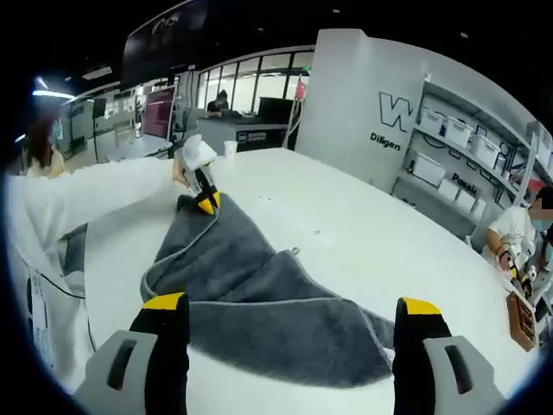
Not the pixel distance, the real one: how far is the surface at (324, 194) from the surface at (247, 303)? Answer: 21.0 in
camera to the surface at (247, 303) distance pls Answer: 11.1 in
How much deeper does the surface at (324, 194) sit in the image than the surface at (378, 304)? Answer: 15.3 in
